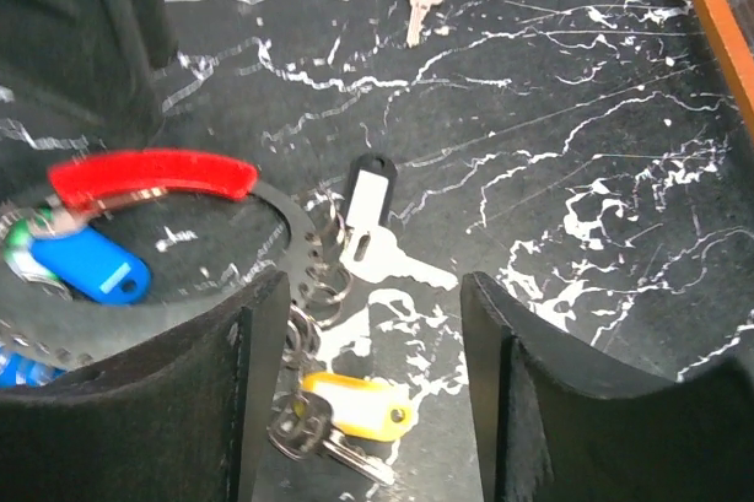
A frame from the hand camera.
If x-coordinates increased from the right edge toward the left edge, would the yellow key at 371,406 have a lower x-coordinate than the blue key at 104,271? yes
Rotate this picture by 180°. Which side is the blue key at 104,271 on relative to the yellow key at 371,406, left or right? right
